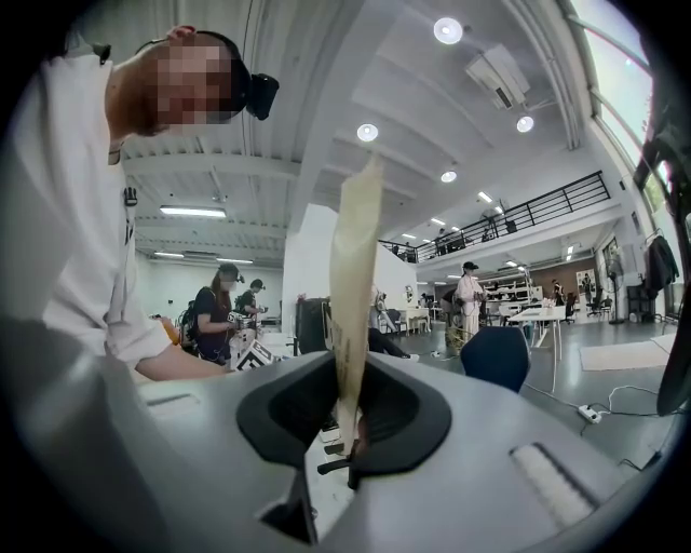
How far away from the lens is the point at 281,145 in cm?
142.3

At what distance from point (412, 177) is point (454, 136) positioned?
238.4cm

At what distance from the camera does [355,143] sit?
4.39m

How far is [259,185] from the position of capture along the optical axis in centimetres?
201.0

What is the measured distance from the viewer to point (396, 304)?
4.68 m

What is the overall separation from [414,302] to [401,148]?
526.9 cm

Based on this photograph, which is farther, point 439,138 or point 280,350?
point 439,138

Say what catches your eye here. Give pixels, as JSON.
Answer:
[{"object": "toothbrush", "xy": [355, 259]}]

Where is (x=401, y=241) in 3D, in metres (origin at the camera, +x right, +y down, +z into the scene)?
(3.276, -1.876, 9.989)

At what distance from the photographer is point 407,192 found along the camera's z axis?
6928mm

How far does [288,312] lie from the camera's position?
2827 millimetres

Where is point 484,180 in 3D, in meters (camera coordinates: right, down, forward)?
(4.989, -3.337, 4.524)

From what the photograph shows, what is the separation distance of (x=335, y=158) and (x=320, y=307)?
5128 millimetres

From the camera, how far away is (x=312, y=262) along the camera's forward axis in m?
3.51

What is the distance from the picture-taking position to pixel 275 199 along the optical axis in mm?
2393

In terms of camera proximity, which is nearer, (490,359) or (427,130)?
(490,359)

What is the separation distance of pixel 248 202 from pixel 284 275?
1.45m

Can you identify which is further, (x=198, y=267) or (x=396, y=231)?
(x=396, y=231)
